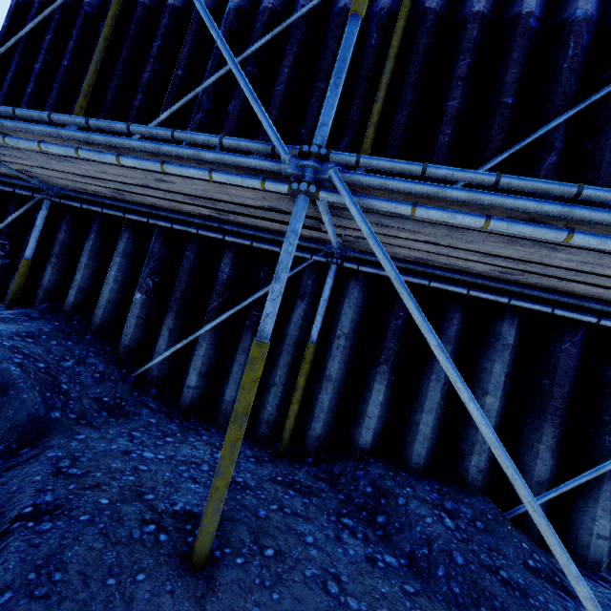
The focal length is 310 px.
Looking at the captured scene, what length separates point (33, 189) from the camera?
4.45 metres

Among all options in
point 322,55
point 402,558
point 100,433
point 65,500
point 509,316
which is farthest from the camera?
point 322,55

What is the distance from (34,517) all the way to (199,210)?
2656 millimetres

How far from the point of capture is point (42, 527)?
158 cm

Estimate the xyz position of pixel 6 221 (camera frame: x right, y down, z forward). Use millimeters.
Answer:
(-4179, -1166, 4266)

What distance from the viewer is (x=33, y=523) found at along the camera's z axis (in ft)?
5.25

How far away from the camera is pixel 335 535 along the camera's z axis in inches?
82.6

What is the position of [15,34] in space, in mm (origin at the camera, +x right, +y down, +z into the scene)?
(-4713, -4402, 4969)

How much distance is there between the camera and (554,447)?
2678mm

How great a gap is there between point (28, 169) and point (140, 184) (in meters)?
1.73

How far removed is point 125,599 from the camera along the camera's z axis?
134cm

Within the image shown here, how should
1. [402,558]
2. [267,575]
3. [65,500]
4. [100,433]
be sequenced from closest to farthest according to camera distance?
[267,575] → [65,500] → [402,558] → [100,433]

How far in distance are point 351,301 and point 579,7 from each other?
3.78 meters

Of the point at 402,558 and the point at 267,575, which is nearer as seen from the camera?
the point at 267,575

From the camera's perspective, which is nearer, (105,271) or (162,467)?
(162,467)

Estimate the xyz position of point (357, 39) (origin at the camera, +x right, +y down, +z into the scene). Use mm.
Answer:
(638, -3259, 3744)

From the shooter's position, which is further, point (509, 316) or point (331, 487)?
point (509, 316)

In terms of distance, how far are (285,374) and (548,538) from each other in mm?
2347

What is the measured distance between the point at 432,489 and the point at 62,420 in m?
3.23

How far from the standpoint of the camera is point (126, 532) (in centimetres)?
166

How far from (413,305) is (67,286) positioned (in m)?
4.65

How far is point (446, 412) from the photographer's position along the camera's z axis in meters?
2.99

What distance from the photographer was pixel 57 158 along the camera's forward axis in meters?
2.85
